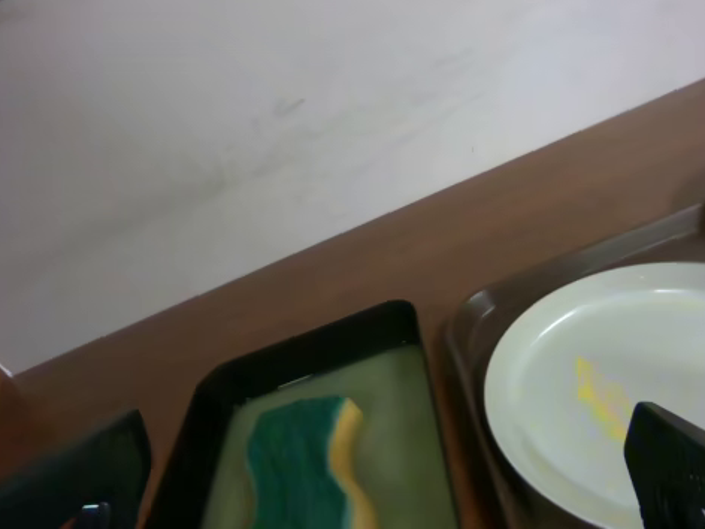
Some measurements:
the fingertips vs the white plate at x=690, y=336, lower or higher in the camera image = lower
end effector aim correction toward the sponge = left 4.3cm and down 15.8cm
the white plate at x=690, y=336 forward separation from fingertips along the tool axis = 17.1cm
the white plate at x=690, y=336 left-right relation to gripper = right
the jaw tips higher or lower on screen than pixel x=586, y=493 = higher
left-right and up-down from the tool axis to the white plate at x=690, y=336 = right 18.1cm and down 9.7cm
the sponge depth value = 26.1cm
